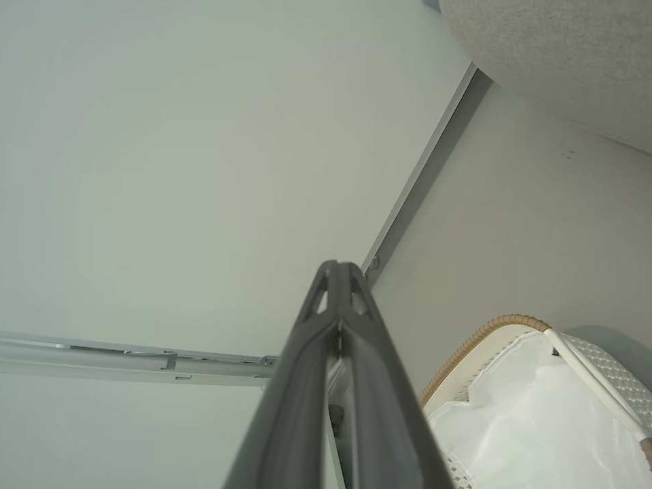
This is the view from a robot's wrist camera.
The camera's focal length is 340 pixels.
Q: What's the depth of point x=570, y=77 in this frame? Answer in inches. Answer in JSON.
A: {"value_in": 9.4}
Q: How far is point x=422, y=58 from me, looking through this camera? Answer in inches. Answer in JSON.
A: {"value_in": 24.1}
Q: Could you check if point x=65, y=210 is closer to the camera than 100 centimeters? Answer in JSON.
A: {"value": true}
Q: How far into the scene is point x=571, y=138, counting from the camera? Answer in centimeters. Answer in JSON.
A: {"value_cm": 50.3}
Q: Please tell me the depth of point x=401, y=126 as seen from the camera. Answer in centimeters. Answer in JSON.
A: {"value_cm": 67.8}
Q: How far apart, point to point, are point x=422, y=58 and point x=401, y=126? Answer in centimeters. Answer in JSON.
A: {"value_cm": 12.6}
